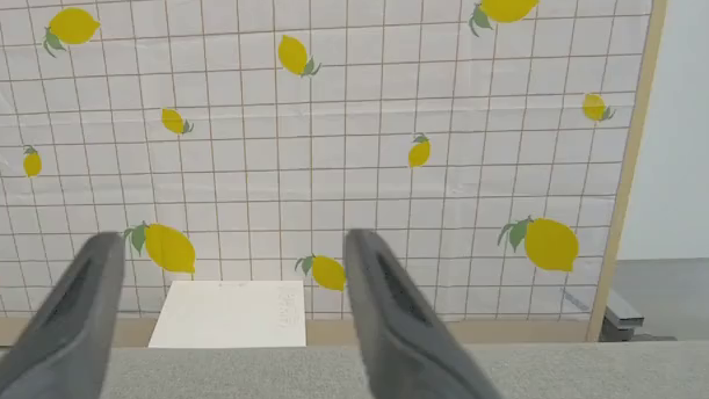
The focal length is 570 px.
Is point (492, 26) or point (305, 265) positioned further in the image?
point (305, 265)

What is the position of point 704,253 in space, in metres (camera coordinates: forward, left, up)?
(1.238, -0.640, -0.102)

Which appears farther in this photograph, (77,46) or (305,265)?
(305,265)

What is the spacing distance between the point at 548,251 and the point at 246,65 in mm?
544

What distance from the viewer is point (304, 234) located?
923 millimetres

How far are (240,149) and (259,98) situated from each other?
0.08 m

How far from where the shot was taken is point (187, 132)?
2.749 ft

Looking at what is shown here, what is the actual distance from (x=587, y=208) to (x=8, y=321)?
38.55 inches

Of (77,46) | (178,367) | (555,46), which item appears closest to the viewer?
(178,367)

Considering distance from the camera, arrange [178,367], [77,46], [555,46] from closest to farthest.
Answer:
[178,367] → [77,46] → [555,46]

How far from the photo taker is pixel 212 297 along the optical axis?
0.89 m

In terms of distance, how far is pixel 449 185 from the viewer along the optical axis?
3.014ft

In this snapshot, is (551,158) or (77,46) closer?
(77,46)

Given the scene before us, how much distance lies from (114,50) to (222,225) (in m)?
0.32

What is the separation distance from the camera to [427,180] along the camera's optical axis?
0.91 m

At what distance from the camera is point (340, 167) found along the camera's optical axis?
2.917 feet

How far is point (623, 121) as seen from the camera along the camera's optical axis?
91.0 cm

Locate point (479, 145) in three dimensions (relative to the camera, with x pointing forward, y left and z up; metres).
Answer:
(0.899, -0.173, 0.079)

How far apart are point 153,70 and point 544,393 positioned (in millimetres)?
655

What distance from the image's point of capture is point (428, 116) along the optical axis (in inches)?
34.48

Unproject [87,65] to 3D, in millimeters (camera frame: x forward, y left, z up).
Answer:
(781, 387, 201)

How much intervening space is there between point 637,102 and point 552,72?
0.420 ft

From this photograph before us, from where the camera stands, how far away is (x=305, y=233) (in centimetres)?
92.3
